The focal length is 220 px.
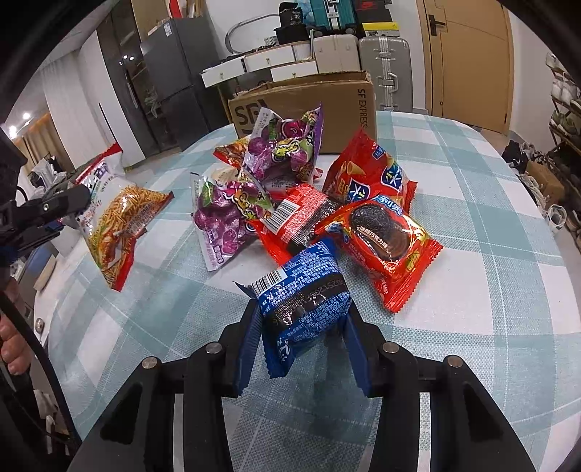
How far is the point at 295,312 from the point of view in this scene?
0.11 metres

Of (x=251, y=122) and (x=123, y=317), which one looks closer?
(x=123, y=317)

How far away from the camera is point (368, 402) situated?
110 mm

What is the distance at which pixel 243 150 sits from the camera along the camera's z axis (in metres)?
0.26

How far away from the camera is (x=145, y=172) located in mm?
2341

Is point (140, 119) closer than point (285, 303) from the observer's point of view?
No

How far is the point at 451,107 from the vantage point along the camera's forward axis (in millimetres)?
1501

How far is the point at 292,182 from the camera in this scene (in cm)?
22.6

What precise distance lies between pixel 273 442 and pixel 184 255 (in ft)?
0.67

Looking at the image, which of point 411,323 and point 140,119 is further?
point 140,119

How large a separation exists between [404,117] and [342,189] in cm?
38.7

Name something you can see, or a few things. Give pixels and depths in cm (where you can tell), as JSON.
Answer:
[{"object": "blue cookie pack", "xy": [305, 301], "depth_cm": 10.8}, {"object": "cardboard box", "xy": [312, 105]}]

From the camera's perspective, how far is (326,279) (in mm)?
114

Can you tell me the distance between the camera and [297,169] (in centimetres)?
21.5

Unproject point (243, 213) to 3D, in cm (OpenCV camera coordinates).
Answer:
(-5.3, -3.6, 20.2)

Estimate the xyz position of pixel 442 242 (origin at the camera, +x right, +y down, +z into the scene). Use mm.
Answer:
(133, -8, 178)

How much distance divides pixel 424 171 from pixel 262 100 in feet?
0.84

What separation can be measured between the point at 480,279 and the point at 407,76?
177.7 cm
